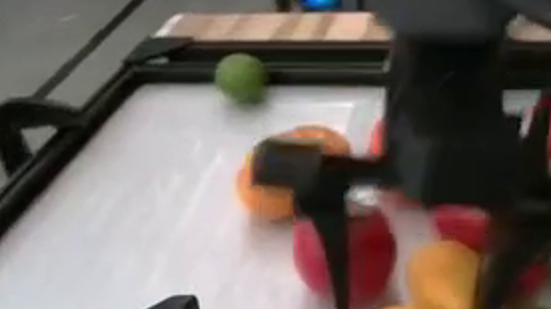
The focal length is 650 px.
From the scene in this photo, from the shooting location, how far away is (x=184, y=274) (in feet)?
1.558

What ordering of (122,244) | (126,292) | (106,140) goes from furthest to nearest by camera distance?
(106,140), (122,244), (126,292)

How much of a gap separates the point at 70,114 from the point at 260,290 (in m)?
0.302

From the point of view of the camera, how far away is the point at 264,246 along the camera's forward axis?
1.598 ft

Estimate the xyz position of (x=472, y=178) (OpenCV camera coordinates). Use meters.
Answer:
(0.082, 0.010, 0.263)

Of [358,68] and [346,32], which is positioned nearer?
[358,68]

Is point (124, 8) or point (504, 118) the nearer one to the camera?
point (504, 118)

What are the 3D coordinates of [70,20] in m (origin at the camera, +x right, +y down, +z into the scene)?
(-1.012, -0.663, 3.497)

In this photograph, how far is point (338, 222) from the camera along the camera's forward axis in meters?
0.316

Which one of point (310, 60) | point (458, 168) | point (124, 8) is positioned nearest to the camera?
point (458, 168)

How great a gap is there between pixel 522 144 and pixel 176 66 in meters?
0.529

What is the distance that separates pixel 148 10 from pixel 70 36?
1.317 feet

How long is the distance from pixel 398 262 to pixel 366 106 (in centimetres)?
21.9

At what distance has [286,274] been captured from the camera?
1.503ft

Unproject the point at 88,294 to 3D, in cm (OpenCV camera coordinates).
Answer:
(-13.2, 10.1, 47.6)

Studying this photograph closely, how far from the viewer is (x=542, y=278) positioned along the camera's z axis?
0.393 metres

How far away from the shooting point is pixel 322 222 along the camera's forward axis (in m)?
0.314

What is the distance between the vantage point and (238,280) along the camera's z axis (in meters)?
0.461

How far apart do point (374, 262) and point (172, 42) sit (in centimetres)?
46.6

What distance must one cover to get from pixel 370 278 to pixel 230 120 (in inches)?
11.59

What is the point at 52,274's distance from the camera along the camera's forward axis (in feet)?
1.640

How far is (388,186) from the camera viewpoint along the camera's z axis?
31.1 cm

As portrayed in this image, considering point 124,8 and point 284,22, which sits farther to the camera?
point 124,8
